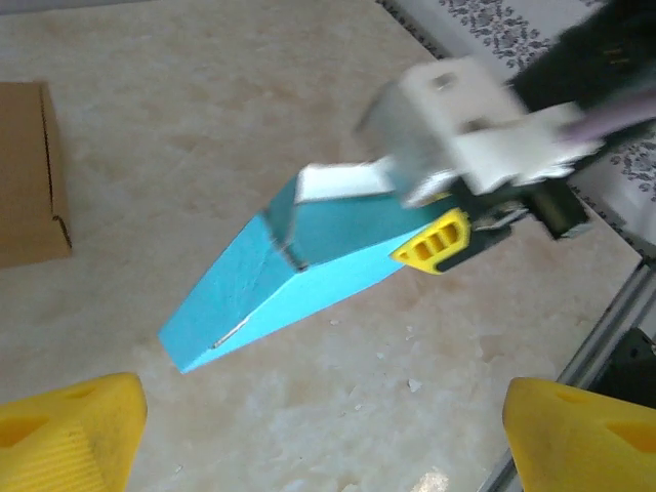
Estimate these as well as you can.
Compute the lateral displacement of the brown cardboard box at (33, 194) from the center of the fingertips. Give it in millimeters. 228 mm left or so.
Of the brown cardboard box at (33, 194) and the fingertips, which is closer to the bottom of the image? The fingertips are closer to the bottom edge than the brown cardboard box at (33, 194).
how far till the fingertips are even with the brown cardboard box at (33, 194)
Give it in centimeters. Approx. 22.9 cm.
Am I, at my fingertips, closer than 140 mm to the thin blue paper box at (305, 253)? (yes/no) Yes
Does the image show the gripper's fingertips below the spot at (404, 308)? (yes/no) Yes.
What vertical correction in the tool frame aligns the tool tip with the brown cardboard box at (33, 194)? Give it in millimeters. It's 26 mm down.
